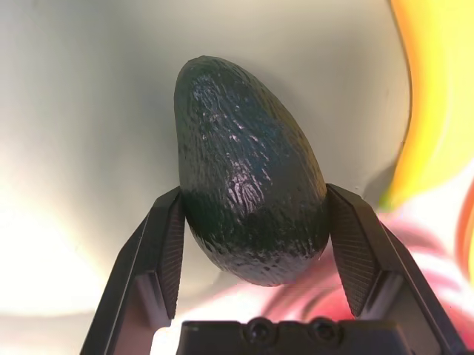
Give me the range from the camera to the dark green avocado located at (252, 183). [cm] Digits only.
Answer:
10.6
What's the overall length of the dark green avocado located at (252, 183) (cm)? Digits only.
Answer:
9.0
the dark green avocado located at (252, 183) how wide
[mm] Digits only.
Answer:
58
